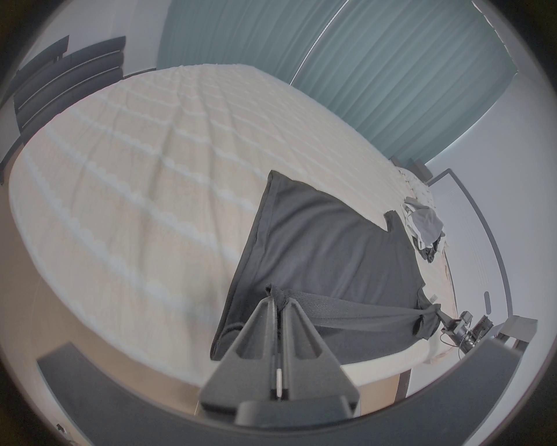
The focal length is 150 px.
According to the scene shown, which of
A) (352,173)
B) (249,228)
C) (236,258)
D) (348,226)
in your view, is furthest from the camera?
(352,173)

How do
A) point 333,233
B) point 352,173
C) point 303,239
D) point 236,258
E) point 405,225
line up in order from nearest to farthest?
point 236,258
point 303,239
point 333,233
point 352,173
point 405,225

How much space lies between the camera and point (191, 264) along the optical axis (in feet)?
0.487

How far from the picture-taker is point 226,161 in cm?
23.8

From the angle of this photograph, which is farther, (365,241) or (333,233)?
(365,241)

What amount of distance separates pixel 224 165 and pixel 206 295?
0.193 metres

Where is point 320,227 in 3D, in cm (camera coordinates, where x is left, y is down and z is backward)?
(-7.4, 0.8, -25.8)

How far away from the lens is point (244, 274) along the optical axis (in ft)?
0.547

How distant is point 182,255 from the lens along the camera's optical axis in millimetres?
148

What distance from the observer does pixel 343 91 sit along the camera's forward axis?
3.402 feet

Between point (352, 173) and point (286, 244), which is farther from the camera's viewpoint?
point (352, 173)

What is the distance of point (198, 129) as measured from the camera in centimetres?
24.0

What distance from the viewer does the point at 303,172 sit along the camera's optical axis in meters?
0.326

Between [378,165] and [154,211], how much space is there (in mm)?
1010

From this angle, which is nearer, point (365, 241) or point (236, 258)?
point (236, 258)

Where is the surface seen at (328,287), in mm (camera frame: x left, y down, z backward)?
(-75, 95, -207)

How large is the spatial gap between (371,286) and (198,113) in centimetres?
50.7

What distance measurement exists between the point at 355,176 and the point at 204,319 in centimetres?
54.8

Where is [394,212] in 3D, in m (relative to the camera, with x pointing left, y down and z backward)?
(-0.415, -0.038, -0.454)

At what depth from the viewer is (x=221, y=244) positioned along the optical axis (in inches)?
6.89

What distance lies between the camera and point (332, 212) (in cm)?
29.6

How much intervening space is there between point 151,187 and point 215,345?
0.666 ft

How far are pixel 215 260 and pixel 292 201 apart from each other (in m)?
0.153
